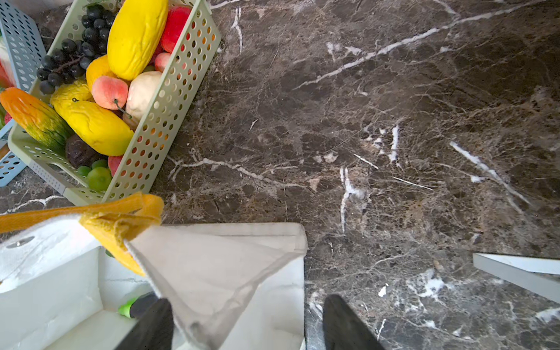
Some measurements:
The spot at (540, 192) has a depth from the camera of 0.28m.
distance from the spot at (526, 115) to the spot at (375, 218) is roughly 0.17m
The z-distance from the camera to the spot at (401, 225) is 0.30m.
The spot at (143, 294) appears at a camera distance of 0.33m.
